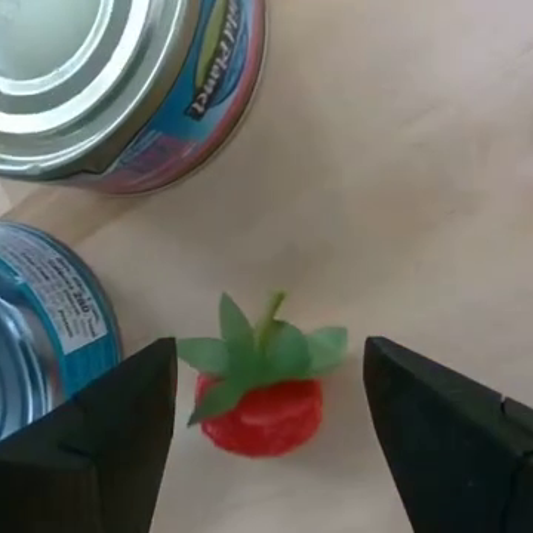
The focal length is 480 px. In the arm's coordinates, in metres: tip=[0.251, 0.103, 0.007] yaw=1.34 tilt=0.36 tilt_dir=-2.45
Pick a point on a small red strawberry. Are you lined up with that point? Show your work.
Small red strawberry: at (259, 415)
Spot straight below the gripper: (287, 334)
Offset right in the image: about -0.006 m
Offset up in the image: about -0.020 m
Image right, in the arm's axes = (cos(yaw), sin(yaw)) = (cos(1.34), sin(1.34)) = (0.229, 0.973)
Image up, in the arm's axes = (-sin(yaw), cos(yaw)) = (-0.973, 0.229)
Move = offset right * image right + offset up * image up = -0.006 * (0.229, 0.973) + (-0.020) * (-0.973, 0.229) = (0.018, -0.010) m
Target = tip + move = (0.251, 0.103) + (0.018, -0.010) = (0.269, 0.093) m
Length of the move = sqrt(0.018^2 + (-0.010)^2) = 0.021 m
Lined up (within 0.02 m)? 0.021 >= 0.02, so no
